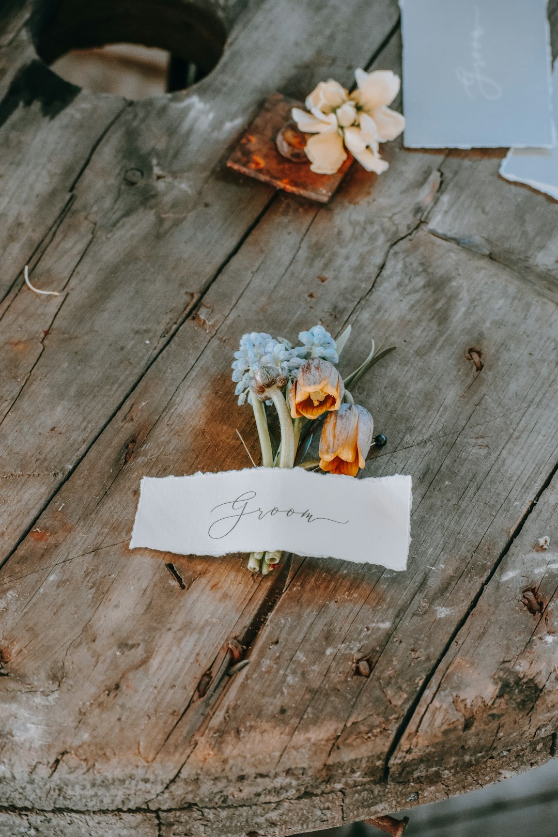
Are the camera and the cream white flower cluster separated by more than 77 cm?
no
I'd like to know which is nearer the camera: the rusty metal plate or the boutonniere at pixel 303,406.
boutonniere
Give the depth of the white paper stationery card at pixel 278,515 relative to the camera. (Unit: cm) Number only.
38.6
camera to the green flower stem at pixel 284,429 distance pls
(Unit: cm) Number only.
37.9
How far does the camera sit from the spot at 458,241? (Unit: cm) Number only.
45.9
